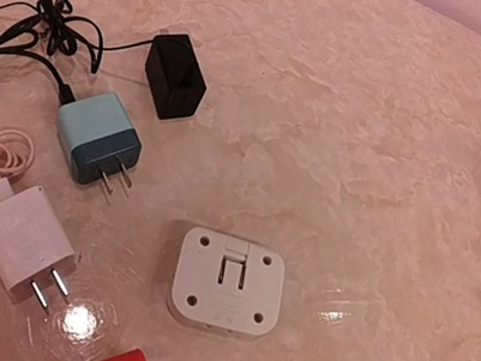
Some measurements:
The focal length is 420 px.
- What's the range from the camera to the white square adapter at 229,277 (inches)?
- Around 9.4 inches
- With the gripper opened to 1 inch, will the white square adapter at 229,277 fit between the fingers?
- No
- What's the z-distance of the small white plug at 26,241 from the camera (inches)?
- Around 7.1 inches
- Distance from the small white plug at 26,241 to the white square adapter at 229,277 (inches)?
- Around 4.5 inches
